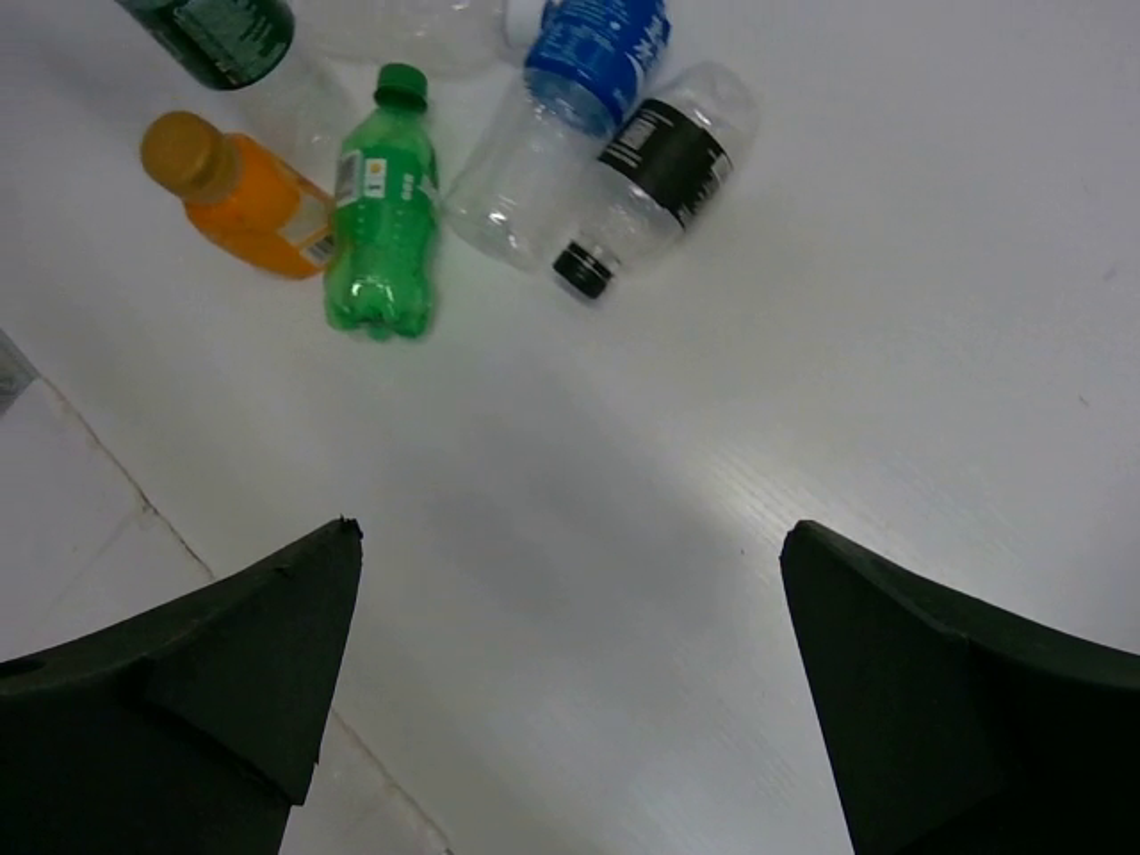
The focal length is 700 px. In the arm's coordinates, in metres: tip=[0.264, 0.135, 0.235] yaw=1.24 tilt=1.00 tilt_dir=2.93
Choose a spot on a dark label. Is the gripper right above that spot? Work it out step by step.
Dark label: pixel (663, 150)
Going straight down, the gripper lands at: (656, 535)
Gap right in the picture ≈ 0.012 m
Gap up in the picture ≈ 0.193 m
Picture right, in the arm's axes = (cos(yaw), sin(yaw)) = (cos(1.24), sin(1.24)) = (0.325, 0.946)
Picture up, in the arm's axes = (-sin(yaw), cos(yaw)) = (-0.946, 0.325)
Move = gap right × picture right + gap up × picture up = 0.012 × (0.325, 0.946) + 0.193 × (-0.946, 0.325) = (-0.179, 0.074) m
Target = tip + move = (0.264, 0.135) + (-0.179, 0.074) = (0.085, 0.209) m
Distance to move = √((-0.179)² + 0.074²) = 0.194 m
Lined up (within 0.02 m)? 0.194 ≥ 0.02, so no
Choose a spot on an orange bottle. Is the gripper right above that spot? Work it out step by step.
Orange bottle: pixel (268, 214)
Going straight down, the gripper lands at: (656, 535)
Gap right in the picture ≈ -0.202 m
Gap up in the picture ≈ 0.174 m
Picture right, in the arm's axes = (cos(yaw), sin(yaw)) = (cos(1.24), sin(1.24)) = (0.325, 0.946)
Picture up, in the arm's axes = (-sin(yaw), cos(yaw)) = (-0.946, 0.325)
Move = gap right × picture right + gap up × picture up = -0.202 × (0.325, 0.946) + 0.174 × (-0.946, 0.325) = (-0.230, -0.135) m
Target = tip + move = (0.264, 0.135) + (-0.230, -0.135) = (0.034, 0.000) m
Distance to move = √((-0.230)² + (-0.135)²) = 0.267 m
Lined up (within 0.02 m)? 0.267 ≥ 0.02, so no
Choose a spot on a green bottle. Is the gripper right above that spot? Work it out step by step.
Green bottle: pixel (378, 289)
Going straight down, the gripper lands at: (656, 535)
Gap right in the picture ≈ -0.146 m
Gap up in the picture ≈ 0.134 m
Picture right, in the arm's axes = (cos(yaw), sin(yaw)) = (cos(1.24), sin(1.24)) = (0.325, 0.946)
Picture up, in the arm's axes = (-sin(yaw), cos(yaw)) = (-0.946, 0.325)
Move = gap right × picture right + gap up × picture up = -0.146 × (0.325, 0.946) + 0.134 × (-0.946, 0.325) = (-0.174, -0.095) m
Target = tip + move = (0.264, 0.135) + (-0.174, -0.095) = (0.090, 0.040) m
Distance to move = √((-0.174)² + (-0.095)²) = 0.198 m
Lined up (within 0.02 m)? 0.198 ≥ 0.02, so no
